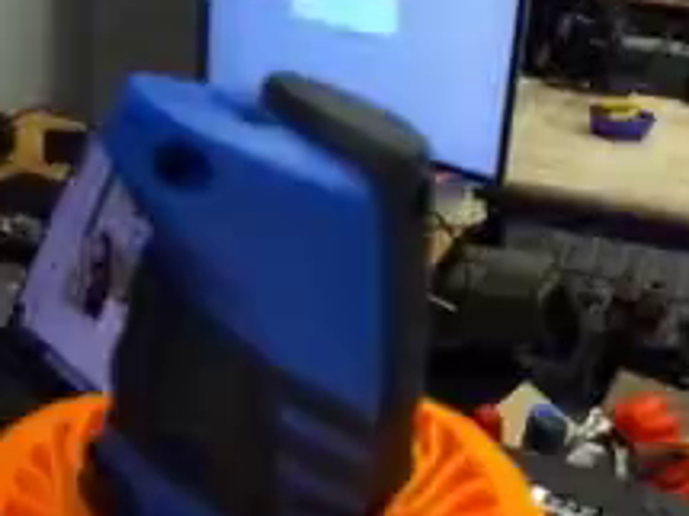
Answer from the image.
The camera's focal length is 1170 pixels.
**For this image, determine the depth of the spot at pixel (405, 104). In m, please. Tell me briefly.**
That's 1.54 metres.

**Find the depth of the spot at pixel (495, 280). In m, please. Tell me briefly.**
It's about 2.95 metres away.

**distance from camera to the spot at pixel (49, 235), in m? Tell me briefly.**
Approximately 1.00 metres.

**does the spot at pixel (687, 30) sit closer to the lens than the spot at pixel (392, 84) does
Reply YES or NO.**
NO

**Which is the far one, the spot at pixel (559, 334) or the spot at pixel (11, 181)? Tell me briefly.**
My answer is the spot at pixel (559, 334).

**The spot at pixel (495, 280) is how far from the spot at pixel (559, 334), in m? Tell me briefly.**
Approximately 0.21 metres.

